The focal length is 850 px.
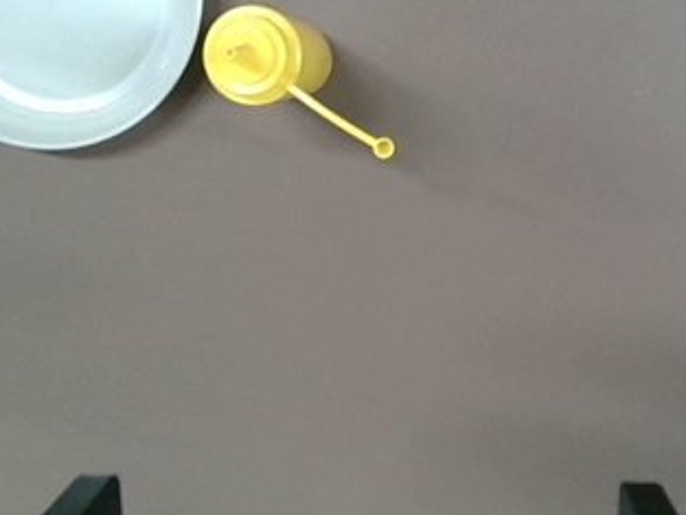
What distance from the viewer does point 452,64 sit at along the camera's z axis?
1.754 feet

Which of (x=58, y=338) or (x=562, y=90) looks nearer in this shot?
(x=562, y=90)

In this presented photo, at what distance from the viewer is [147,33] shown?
0.543 meters

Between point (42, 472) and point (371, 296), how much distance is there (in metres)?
0.264

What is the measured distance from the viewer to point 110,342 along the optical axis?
60.2 centimetres

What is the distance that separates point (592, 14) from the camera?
0.518m

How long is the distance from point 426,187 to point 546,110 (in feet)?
0.305

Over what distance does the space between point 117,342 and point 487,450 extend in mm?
264

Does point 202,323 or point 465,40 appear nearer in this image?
point 465,40

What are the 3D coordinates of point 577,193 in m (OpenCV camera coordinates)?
(0.154, -0.042, 0.544)

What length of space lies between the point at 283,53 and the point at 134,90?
0.585 feet

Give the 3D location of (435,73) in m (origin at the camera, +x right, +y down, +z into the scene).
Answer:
(0.060, -0.119, 0.537)

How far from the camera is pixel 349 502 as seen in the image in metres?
0.611

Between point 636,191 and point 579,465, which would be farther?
point 579,465

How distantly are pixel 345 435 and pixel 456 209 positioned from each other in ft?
0.577

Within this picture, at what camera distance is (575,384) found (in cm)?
57.4

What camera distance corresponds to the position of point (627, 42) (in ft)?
1.704

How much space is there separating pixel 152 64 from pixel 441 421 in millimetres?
305

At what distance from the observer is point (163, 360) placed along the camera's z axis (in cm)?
60.1

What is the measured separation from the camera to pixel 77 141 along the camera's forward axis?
547mm

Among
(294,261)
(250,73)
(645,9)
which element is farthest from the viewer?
(294,261)

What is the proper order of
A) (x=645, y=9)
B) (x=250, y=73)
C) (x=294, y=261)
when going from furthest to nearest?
(x=294, y=261)
(x=645, y=9)
(x=250, y=73)

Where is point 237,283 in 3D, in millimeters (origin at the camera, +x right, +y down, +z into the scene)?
(-69, 17, 583)
